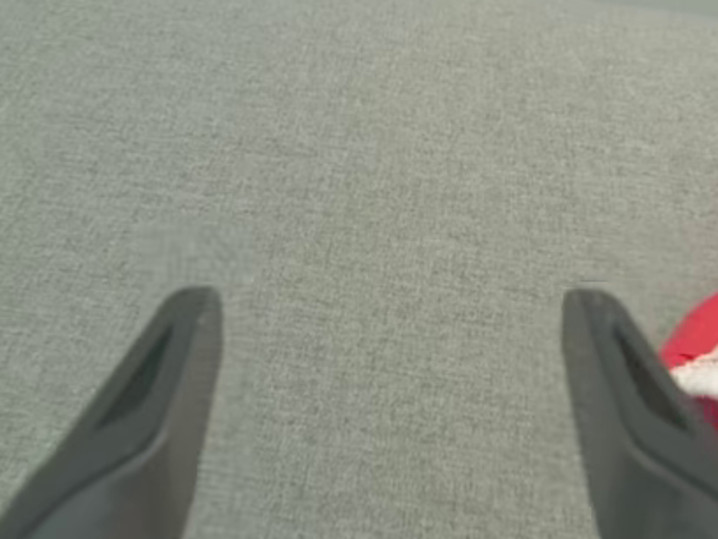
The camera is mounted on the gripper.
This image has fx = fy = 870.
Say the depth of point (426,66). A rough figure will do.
around 31 centimetres
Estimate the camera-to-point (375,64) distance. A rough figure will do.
around 31 centimetres
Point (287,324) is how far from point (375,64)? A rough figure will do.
around 12 centimetres
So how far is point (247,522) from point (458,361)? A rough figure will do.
around 7 centimetres
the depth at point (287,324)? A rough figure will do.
around 22 centimetres
